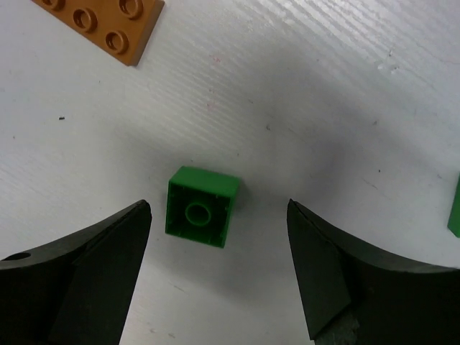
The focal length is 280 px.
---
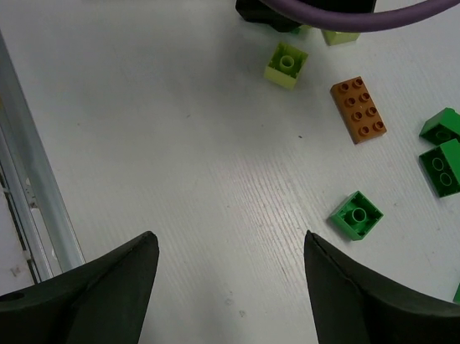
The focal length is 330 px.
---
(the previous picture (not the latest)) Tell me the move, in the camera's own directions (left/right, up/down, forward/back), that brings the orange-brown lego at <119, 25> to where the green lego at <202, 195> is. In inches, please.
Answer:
1 inch right, 3 inches down and 1 inch forward.
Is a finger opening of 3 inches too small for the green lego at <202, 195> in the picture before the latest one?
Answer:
Nope.
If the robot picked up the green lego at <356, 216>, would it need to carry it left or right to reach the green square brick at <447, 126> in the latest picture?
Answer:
Right.
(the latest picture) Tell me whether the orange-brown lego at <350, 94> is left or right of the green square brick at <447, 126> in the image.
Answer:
Left.
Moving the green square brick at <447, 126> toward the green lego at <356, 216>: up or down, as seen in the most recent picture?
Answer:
Down.
